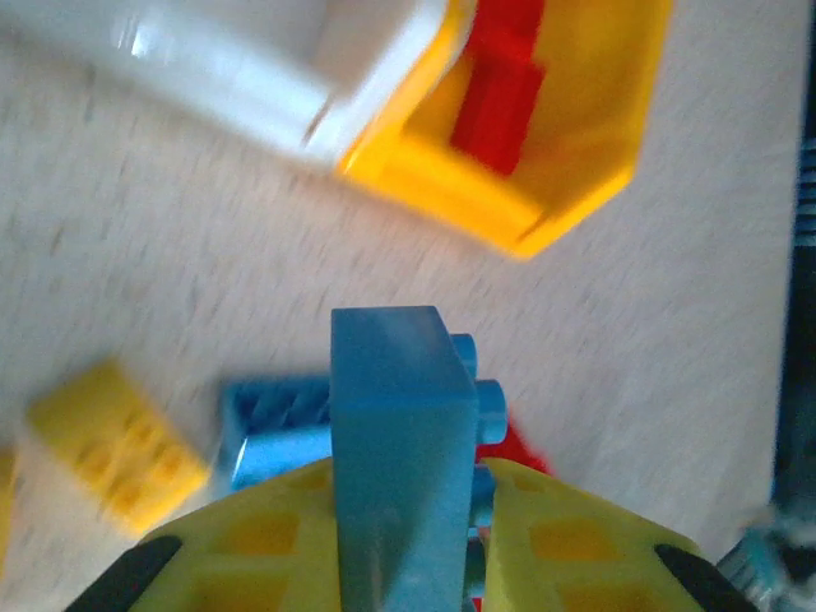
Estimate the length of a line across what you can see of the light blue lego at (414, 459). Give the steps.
Real span: about 1.9 cm
Opposite edges: (334, 459), (473, 459)
Span in pixels = 473 - 334 = 139 px
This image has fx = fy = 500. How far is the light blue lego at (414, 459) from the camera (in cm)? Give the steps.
Distance = focal length * real span / span in pixels = 500 * 1.9 / 139 = 6.8 cm
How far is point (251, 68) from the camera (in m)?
0.158
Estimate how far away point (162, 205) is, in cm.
18.7
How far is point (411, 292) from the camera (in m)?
0.258
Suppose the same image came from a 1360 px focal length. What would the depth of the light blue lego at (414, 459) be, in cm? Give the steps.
Distance = focal length * real span / span in pixels = 1360 * 1.9 / 139 = 18.6 cm
